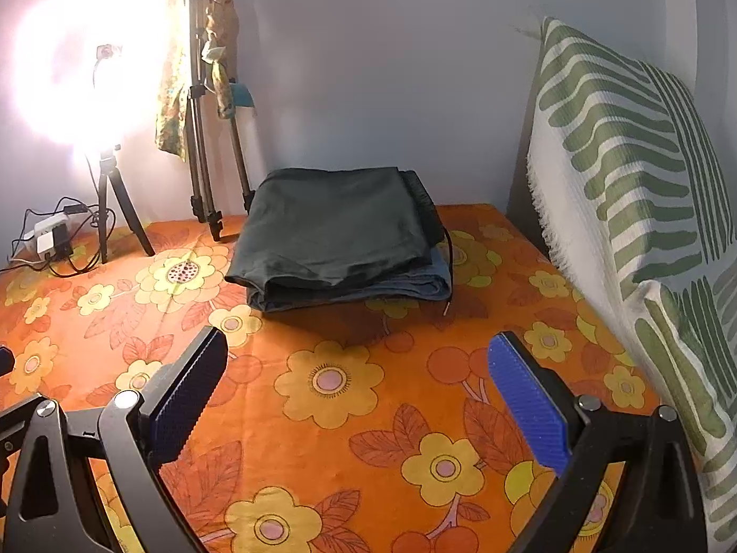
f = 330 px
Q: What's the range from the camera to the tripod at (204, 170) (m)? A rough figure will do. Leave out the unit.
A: 0.47
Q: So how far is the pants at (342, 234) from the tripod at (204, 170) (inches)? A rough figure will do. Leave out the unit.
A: 10
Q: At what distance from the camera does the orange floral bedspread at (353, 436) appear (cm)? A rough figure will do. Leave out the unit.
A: 25
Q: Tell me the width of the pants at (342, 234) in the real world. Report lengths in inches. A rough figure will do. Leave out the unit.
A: 10
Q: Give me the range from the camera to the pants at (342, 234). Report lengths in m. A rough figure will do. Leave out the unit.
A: 0.40
